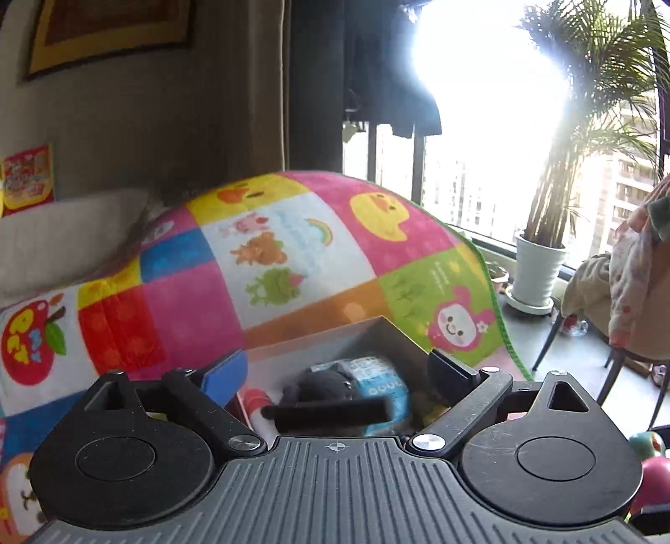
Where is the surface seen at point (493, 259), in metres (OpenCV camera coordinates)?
(1.131, -0.115, 2.057)

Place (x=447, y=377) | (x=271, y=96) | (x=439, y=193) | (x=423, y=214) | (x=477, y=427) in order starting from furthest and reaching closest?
1. (x=439, y=193)
2. (x=271, y=96)
3. (x=423, y=214)
4. (x=447, y=377)
5. (x=477, y=427)

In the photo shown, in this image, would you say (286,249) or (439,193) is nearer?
(286,249)

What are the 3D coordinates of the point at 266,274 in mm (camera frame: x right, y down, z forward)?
(-88, -1, 389)

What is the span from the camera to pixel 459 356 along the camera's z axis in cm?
42.8

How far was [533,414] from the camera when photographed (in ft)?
0.203

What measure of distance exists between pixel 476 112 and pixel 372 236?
2110 mm

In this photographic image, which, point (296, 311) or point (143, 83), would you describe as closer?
point (296, 311)

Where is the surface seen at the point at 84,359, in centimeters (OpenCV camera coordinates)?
(-30.5, 10.2, 27.9)

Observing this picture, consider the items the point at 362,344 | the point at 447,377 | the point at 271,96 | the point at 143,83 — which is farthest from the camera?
the point at 143,83

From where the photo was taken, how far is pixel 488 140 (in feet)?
6.435

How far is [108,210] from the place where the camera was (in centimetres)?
73.1

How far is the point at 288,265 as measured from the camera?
1.325 feet

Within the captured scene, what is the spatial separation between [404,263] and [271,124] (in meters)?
0.453

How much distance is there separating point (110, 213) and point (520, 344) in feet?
5.782

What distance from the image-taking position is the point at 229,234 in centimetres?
41.4

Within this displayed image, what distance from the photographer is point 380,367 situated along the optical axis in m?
0.329

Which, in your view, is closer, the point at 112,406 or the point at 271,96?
the point at 112,406

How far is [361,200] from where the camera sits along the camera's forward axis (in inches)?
20.76

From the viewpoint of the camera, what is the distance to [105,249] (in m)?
0.734

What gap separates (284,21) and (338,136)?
0.449m

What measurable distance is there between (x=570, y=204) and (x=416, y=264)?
1.453 metres
